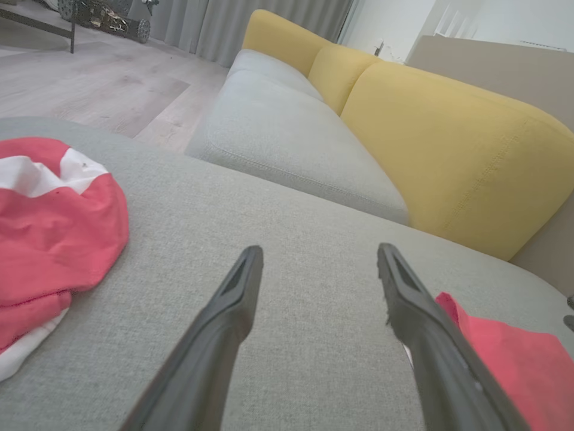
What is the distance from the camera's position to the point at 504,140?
0.61 meters

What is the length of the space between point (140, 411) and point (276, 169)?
59.1 centimetres

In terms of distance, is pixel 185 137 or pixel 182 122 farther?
pixel 182 122

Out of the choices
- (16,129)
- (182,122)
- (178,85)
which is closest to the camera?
(16,129)

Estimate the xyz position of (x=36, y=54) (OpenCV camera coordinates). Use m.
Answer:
(-1.291, -0.829, 1.601)

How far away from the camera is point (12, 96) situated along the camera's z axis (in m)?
1.17

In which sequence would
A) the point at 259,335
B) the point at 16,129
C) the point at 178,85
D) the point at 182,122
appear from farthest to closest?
1. the point at 178,85
2. the point at 182,122
3. the point at 16,129
4. the point at 259,335

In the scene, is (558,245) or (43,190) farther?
(558,245)

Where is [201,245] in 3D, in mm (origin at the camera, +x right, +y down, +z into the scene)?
(-78, 28, 279)

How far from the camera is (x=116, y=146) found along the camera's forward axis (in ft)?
1.32

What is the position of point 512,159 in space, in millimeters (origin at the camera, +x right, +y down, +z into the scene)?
(504, -127, 602)

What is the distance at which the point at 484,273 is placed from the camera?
0.45 meters

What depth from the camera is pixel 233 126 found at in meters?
0.69

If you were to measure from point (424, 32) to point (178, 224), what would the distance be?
6.370 feet

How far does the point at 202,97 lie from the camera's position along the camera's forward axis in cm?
209.2

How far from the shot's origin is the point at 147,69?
214.3 centimetres

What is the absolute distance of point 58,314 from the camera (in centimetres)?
17.8

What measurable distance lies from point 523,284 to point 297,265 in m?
0.48

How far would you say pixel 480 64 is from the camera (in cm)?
113.9

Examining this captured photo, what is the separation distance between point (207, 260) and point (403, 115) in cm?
94.7

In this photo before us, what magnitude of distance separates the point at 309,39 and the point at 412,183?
2.28 meters

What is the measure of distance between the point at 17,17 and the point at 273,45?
1715 millimetres

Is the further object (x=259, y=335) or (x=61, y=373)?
(x=259, y=335)
